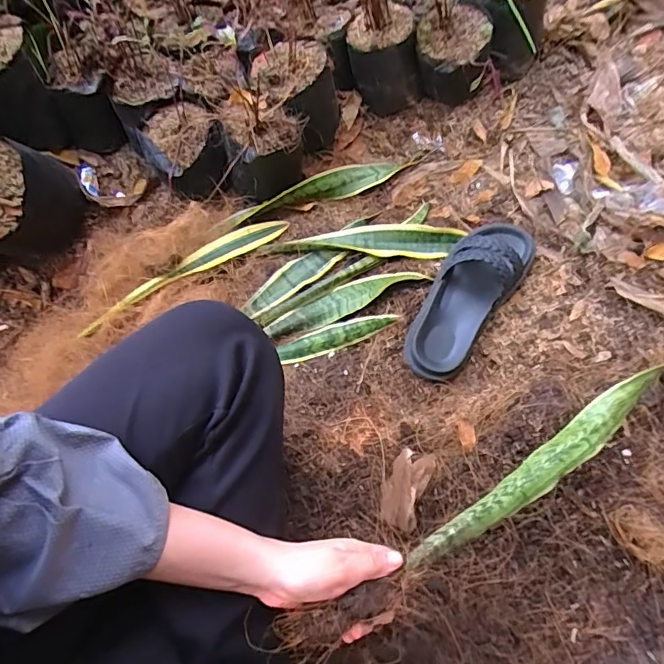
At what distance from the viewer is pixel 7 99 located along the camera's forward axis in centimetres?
73.8

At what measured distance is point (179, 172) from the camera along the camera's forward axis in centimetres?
69.9

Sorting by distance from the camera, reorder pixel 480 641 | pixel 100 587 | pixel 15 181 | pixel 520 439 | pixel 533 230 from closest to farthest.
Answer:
pixel 100 587 → pixel 480 641 → pixel 520 439 → pixel 15 181 → pixel 533 230

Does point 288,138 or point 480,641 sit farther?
point 288,138

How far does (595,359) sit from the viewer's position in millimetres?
609

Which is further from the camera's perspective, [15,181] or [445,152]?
[445,152]

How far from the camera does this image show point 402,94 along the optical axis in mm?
763

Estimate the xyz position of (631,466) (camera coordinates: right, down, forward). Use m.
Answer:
(0.317, 0.142, 0.519)

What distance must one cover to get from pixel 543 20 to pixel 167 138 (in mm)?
595

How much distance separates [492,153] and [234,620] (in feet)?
2.327

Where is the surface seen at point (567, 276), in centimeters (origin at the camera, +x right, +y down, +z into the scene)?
(32.3, -7.7, 67.6)

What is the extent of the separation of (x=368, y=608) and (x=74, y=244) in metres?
0.678

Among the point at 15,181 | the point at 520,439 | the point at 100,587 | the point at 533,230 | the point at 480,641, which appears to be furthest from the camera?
the point at 533,230

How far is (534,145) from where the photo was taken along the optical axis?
754mm

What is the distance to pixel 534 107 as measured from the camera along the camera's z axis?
2.518ft

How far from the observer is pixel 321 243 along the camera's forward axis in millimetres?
715

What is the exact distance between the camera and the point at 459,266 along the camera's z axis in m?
0.659

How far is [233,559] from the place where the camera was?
1.251 ft

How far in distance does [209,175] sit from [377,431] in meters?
0.424

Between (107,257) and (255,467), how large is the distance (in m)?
0.420

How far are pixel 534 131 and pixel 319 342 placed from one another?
1.552ft

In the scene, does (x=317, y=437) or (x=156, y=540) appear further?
(x=317, y=437)

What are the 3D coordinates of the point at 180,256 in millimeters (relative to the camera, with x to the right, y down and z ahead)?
(-206, -103, 670)
